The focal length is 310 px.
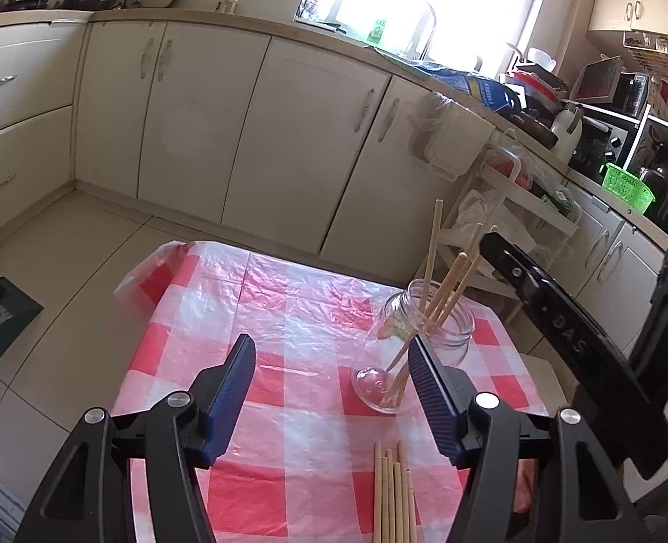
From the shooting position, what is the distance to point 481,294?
96.2 cm

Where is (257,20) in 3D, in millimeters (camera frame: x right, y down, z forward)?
(-219, -722, 639)

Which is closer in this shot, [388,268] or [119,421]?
[119,421]

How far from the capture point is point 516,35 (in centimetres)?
103.1

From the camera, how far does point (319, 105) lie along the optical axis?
2.623 feet

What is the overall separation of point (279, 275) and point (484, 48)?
1.593 m

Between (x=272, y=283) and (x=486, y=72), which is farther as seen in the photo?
(x=486, y=72)

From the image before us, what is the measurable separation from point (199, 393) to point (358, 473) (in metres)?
0.192

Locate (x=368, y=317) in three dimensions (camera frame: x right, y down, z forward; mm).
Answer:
(43, 57, 375)

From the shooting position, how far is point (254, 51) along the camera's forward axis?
701 mm

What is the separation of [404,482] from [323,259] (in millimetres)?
925

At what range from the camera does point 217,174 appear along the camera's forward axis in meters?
0.931

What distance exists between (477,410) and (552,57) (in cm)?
182.6

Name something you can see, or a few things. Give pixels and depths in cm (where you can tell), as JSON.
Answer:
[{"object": "red-and-white checked cloth", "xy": [283, 316], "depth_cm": 32.3}, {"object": "green basket", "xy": [628, 187]}]

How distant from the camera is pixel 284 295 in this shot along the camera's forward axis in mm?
350

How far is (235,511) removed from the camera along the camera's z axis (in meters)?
0.152

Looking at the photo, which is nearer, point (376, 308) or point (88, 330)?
point (376, 308)

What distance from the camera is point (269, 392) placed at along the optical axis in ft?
0.803
